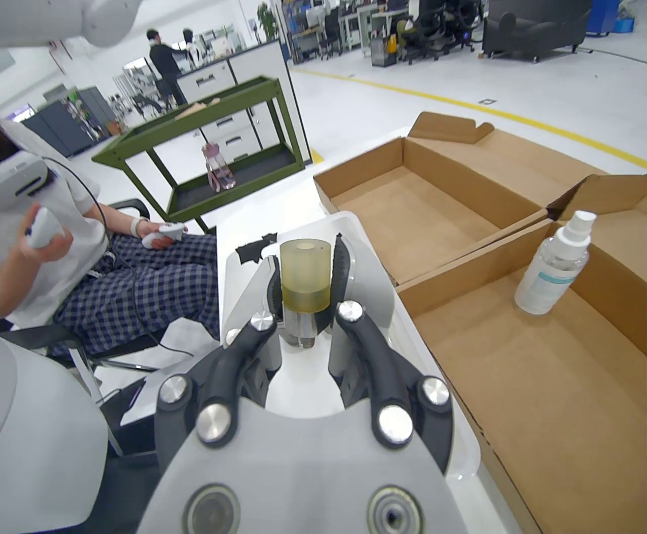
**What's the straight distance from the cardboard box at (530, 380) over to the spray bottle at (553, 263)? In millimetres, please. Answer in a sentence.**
In the real scene, the cardboard box at (530, 380) and the spray bottle at (553, 263) are separated by 120 mm, point to point.

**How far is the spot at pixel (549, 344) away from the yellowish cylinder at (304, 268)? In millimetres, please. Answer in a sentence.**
The spot at pixel (549, 344) and the yellowish cylinder at (304, 268) sit about 306 mm from each other.

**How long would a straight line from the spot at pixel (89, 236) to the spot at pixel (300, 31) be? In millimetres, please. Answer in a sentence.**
The straight-line distance between the spot at pixel (89, 236) and the spot at pixel (300, 31) is 6425 mm.

